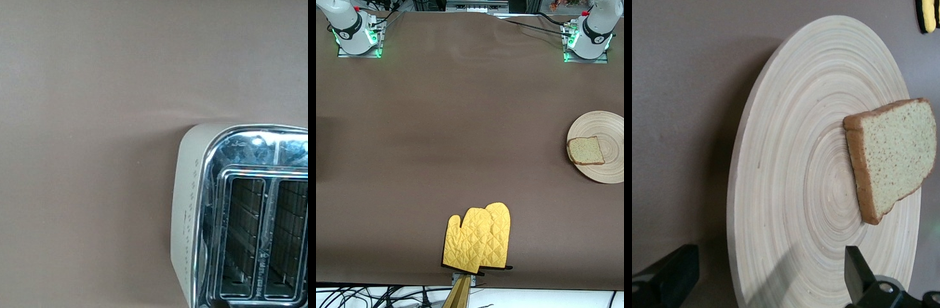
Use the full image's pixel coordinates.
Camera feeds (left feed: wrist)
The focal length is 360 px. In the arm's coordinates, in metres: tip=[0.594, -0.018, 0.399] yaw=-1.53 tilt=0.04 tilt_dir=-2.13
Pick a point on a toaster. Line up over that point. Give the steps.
Toaster: at (260, 230)
Going straight down, the gripper lands at: (113, 178)
Offset right in the image ≈ 0.168 m
Offset up in the image ≈ -0.038 m
Image right, in the arm's axes = (cos(yaw), sin(yaw)) = (cos(-1.53), sin(-1.53)) = (0.041, -0.999)
Image up, in the arm's axes = (-sin(yaw), cos(yaw)) = (0.999, 0.041)
Move = offset right × image right + offset up × image up = 0.168 × (0.041, -0.999) + (-0.038) × (0.999, 0.041) = (-0.031, -0.169) m
New position = tip + move = (0.594, -0.018) + (-0.031, -0.169) = (0.563, -0.187) m
Length of the move = √((-0.031)² + (-0.169)²) = 0.172 m
Already lined up (within 0.02 m)? 0.172 ≥ 0.02, so no
